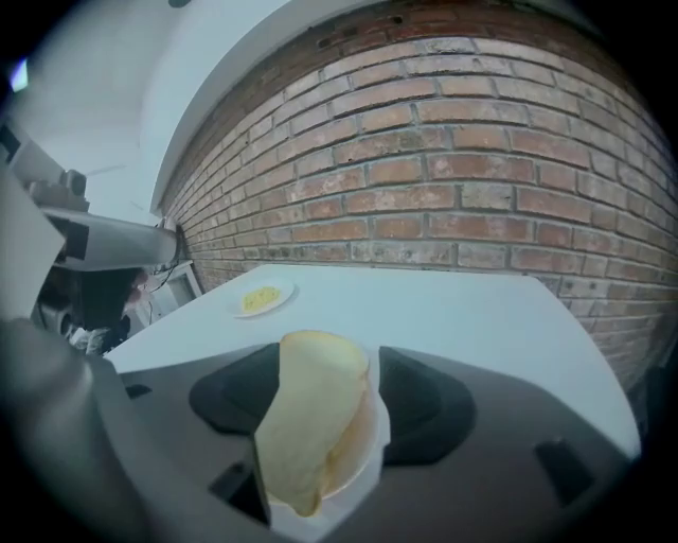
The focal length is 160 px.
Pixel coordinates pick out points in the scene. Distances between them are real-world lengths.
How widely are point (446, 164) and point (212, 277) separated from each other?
126.1 cm

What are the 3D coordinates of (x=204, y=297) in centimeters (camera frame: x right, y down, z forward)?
(-36.3, 7.4, 37.2)

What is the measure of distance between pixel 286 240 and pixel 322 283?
0.710 ft

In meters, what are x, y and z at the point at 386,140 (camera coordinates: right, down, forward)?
(0.103, -0.265, 0.266)

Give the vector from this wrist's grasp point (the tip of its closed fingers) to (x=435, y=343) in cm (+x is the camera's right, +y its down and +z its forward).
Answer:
(12.8, 3.4, 6.0)

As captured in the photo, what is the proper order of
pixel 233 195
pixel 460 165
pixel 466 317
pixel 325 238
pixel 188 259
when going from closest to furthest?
pixel 466 317 < pixel 460 165 < pixel 325 238 < pixel 233 195 < pixel 188 259

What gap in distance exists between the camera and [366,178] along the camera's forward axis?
317mm

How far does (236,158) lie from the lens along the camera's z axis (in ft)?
1.48

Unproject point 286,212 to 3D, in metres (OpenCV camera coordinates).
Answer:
(-0.145, -0.172, 0.447)

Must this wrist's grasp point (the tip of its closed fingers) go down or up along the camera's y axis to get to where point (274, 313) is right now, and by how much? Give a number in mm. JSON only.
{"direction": "down", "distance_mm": 24}

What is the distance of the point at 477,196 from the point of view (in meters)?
0.23

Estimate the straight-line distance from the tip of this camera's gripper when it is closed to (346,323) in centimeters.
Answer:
12.8

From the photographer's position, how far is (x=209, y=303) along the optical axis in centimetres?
33.6

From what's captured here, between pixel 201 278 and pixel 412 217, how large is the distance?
4.736 feet

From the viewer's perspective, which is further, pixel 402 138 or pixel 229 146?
pixel 229 146

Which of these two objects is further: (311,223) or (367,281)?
(311,223)

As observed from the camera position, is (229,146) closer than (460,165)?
No

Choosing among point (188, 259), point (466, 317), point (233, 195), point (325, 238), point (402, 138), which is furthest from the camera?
point (188, 259)

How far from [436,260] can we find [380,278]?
5.15 inches

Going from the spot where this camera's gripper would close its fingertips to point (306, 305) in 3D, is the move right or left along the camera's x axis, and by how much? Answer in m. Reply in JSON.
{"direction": "left", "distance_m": 0.046}

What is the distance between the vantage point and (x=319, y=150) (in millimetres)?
332

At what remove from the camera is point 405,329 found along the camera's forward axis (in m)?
0.20

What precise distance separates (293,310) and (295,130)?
0.44m

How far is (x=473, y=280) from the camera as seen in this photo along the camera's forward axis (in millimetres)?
262

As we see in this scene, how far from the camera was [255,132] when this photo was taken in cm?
38.0

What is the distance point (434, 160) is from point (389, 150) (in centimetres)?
9.3

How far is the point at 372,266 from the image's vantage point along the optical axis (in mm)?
392
